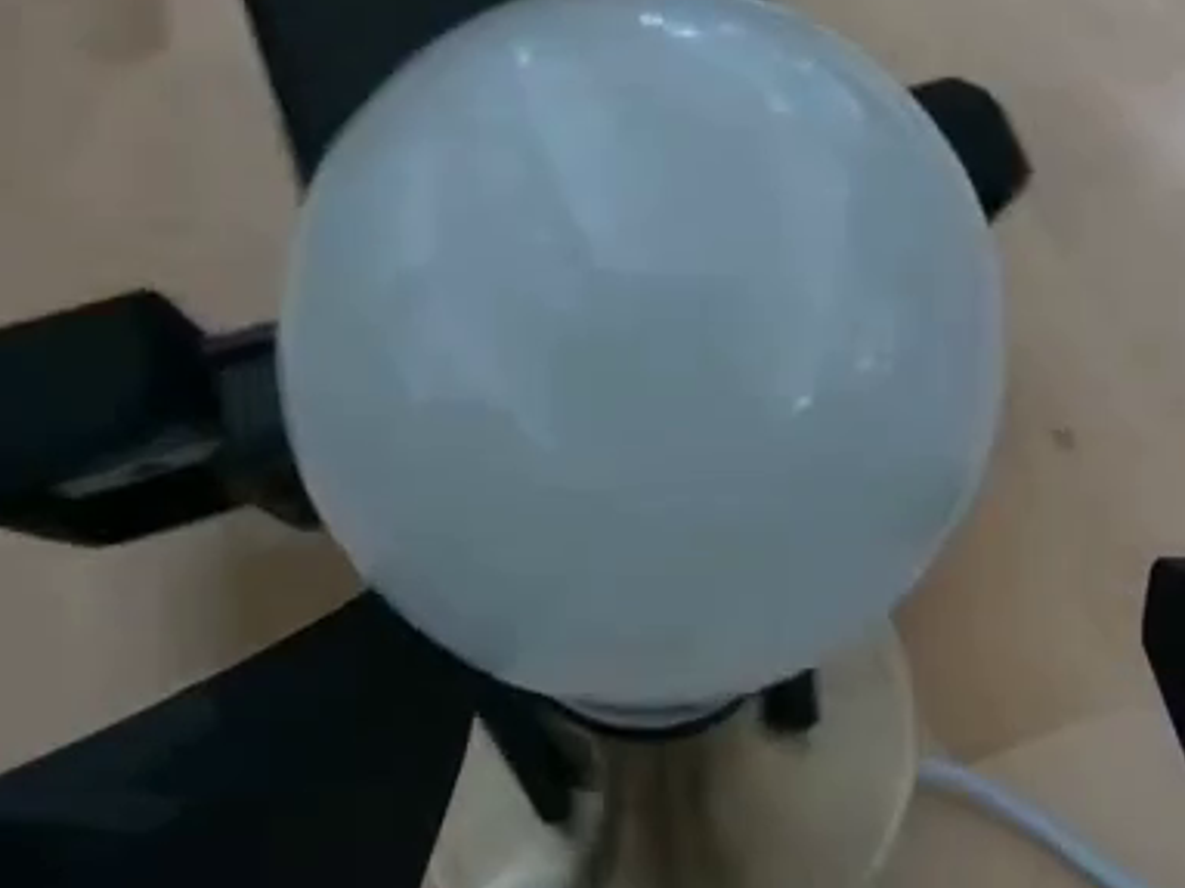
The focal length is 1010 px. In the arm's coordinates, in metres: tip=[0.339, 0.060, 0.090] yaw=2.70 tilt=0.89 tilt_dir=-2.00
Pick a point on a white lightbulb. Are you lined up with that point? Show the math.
White lightbulb: at (642, 341)
Going straight down, the gripper lands at: (815, 584)
Error right in the picture ≈ -0.015 m
Error up in the picture ≈ 0.002 m
Picture right, in the arm's axes = (cos(yaw), sin(yaw)) = (cos(2.70), sin(2.70)) = (-0.904, 0.427)
Picture up, in the arm's axes = (-sin(yaw), cos(yaw)) = (-0.427, -0.904)
Move = error right × picture right + error up × picture up = -0.015 × (-0.904, 0.427) + 0.002 × (-0.427, -0.904) = (0.013, -0.008) m
Target = tip + move = (0.339, 0.060) + (0.013, -0.008) = (0.352, 0.052) m
Distance to move = √(0.013² + (-0.008)²) = 0.015 m
Lined up (within 0.02 m)? 0.015 < 0.02, so yes
